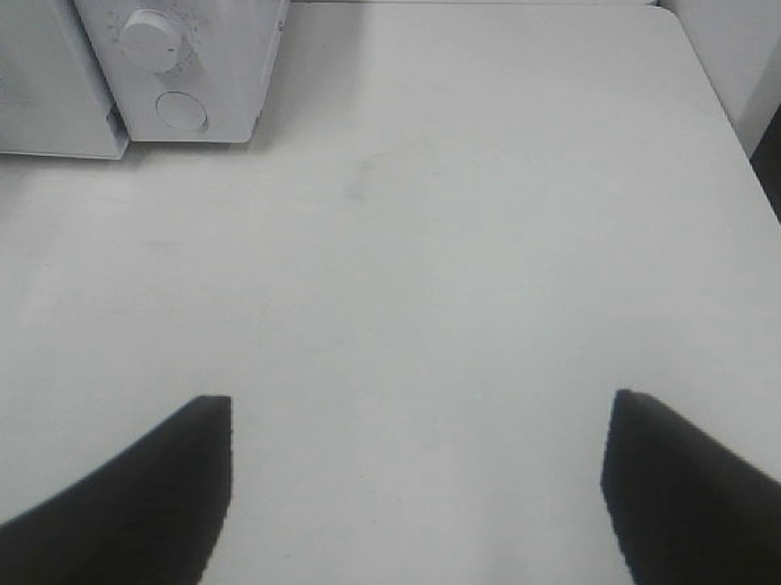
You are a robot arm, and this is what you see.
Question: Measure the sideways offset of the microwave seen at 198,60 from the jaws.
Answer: 5.7 inches left

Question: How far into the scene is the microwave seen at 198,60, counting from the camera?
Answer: 17.9 inches

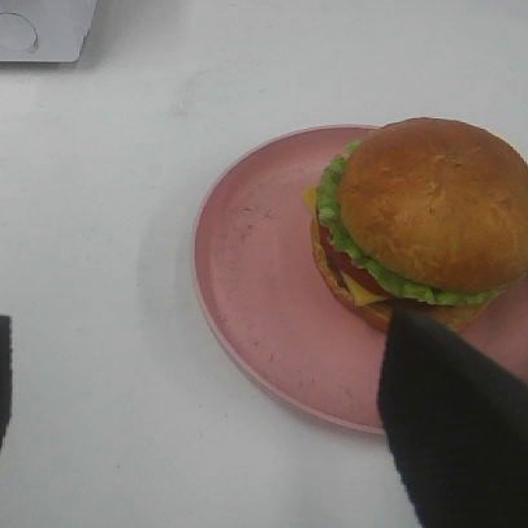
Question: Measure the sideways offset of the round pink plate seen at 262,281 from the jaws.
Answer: 1.8 inches right

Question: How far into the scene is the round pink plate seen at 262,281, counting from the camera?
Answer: 15.4 inches

